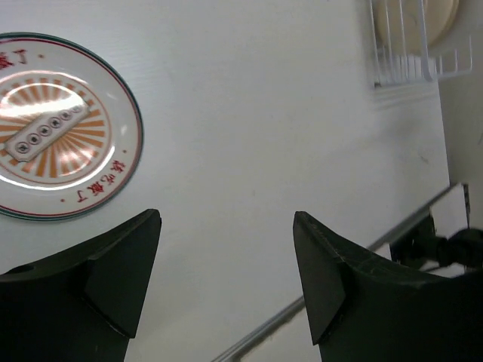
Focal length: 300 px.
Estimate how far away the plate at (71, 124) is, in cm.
31.2
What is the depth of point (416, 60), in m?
0.683
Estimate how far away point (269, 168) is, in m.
0.457
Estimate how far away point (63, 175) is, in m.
0.306
